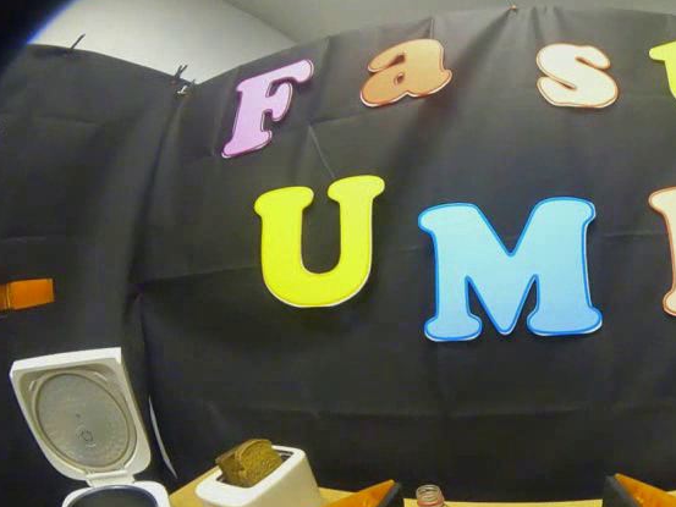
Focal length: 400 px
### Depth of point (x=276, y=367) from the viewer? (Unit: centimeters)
Around 90.7 cm.

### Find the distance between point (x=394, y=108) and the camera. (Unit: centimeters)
92.0 cm or so.

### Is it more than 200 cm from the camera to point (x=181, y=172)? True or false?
false

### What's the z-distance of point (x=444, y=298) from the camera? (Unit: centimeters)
Point (x=444, y=298) sits about 76.7 cm away.

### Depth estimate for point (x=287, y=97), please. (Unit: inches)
Around 42.2 in.

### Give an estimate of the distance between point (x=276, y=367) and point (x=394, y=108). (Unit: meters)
About 0.748 m apart.

